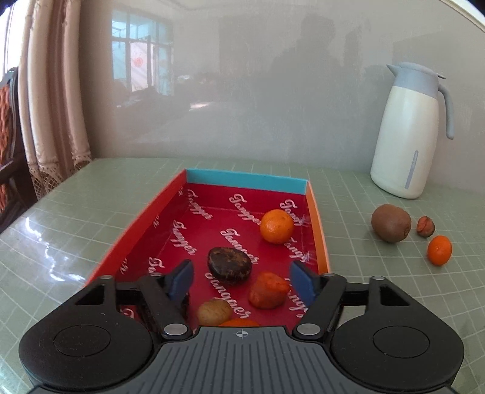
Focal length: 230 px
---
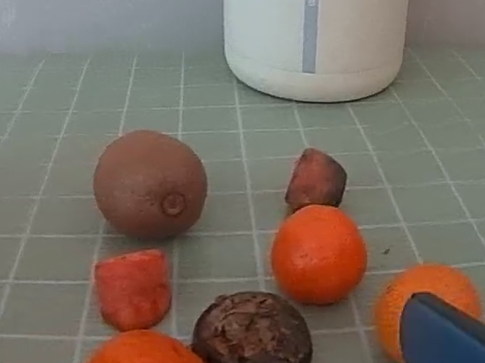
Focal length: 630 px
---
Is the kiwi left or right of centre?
left
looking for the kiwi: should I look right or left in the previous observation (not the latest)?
right
